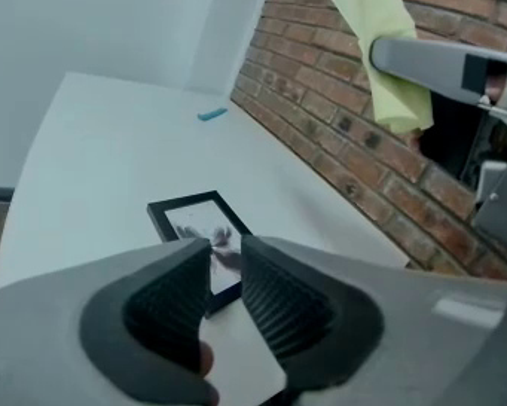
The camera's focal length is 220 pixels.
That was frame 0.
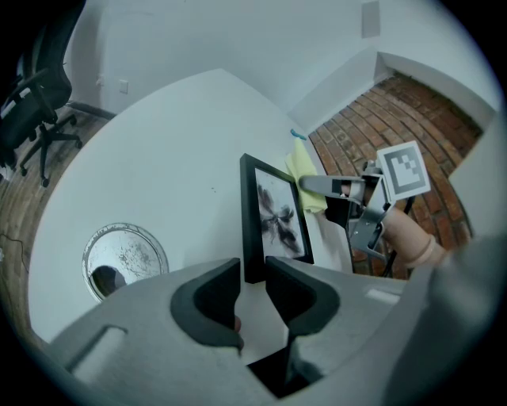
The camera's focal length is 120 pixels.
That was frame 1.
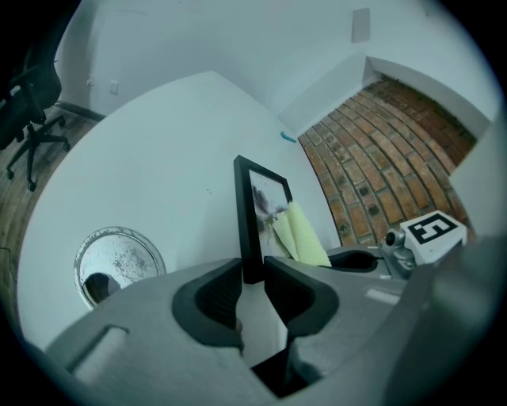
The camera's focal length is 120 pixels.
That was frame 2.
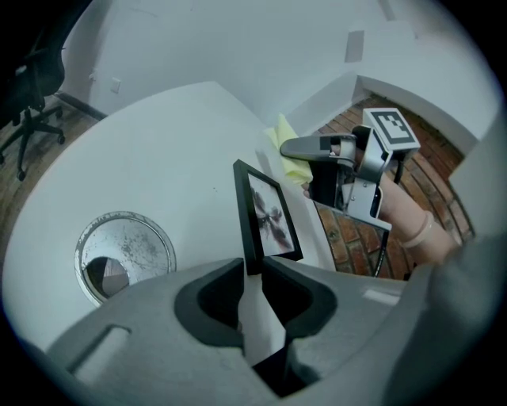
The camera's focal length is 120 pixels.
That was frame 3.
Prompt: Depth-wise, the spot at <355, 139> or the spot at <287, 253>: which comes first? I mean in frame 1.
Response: spot at <287, 253>

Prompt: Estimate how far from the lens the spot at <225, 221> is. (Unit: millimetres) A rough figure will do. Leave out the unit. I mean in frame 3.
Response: 117

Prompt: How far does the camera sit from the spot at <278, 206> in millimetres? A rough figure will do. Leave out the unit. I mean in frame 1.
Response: 156

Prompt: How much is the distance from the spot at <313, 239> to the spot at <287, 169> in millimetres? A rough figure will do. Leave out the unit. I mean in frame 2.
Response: 200

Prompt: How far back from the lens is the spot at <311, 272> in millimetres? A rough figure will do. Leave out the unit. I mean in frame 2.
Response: 73

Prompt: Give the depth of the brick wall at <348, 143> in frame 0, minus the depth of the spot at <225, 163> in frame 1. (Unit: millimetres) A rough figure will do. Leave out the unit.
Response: 366

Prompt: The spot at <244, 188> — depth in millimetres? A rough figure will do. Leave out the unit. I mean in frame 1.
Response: 132

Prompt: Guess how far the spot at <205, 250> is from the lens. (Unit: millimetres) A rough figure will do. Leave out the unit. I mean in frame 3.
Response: 88

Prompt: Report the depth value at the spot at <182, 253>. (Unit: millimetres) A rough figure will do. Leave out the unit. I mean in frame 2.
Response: 76

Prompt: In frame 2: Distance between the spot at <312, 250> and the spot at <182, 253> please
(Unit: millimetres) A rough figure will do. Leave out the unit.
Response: 134

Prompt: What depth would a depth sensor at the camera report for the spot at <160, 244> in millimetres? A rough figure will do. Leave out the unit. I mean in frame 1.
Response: 71

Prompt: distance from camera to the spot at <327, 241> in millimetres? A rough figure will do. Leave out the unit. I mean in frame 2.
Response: 277

